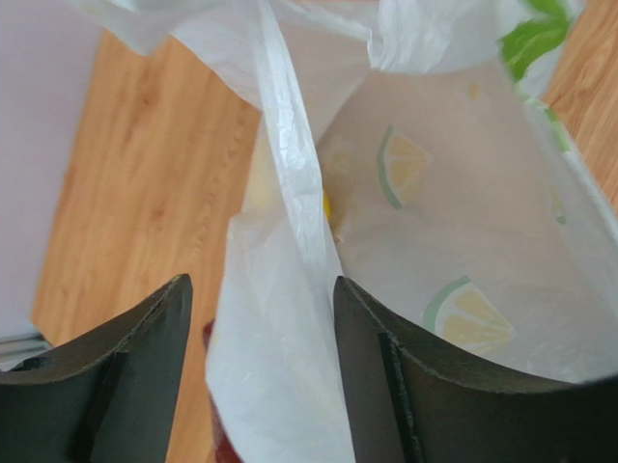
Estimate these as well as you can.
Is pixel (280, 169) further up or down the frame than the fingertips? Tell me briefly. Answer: Pixel (280, 169) is further up in the frame.
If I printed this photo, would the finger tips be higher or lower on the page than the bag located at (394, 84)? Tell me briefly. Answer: The finger tips are lower in the photo.
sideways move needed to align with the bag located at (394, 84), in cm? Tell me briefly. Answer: Something like 10.9 centimetres to the right.
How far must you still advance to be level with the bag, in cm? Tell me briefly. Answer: The bag: 24.6 centimetres.
